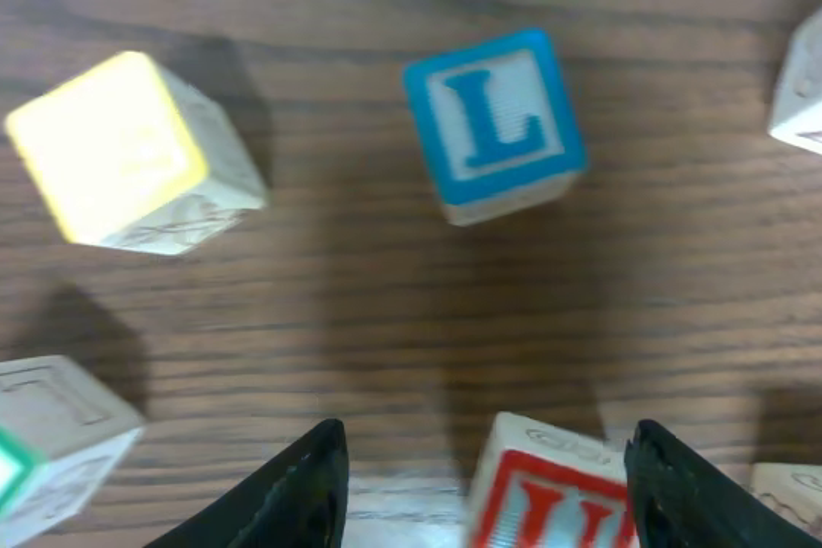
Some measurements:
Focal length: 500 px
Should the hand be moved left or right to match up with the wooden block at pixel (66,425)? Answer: Left.
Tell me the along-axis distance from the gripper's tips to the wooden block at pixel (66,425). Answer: 1.0 cm.
